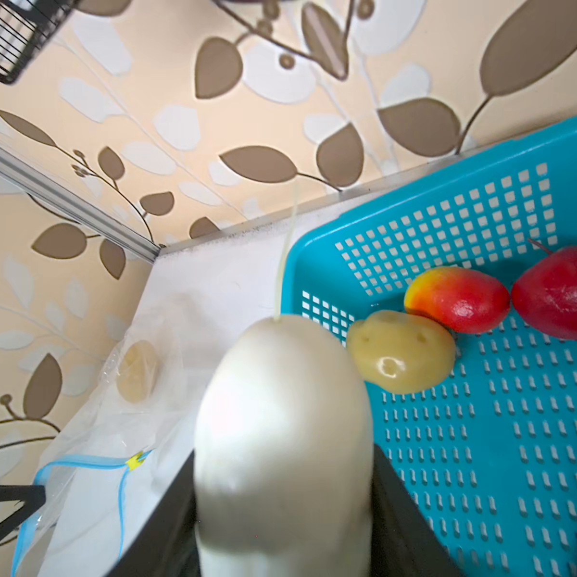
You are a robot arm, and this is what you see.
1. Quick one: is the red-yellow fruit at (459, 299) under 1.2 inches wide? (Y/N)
N
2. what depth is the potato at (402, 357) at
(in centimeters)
26.7 centimeters
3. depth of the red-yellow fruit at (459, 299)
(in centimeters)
26.3 centimeters
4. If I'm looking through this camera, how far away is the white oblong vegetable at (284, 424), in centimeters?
6.9 centimeters
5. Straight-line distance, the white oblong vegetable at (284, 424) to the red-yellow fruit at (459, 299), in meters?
0.240 meters
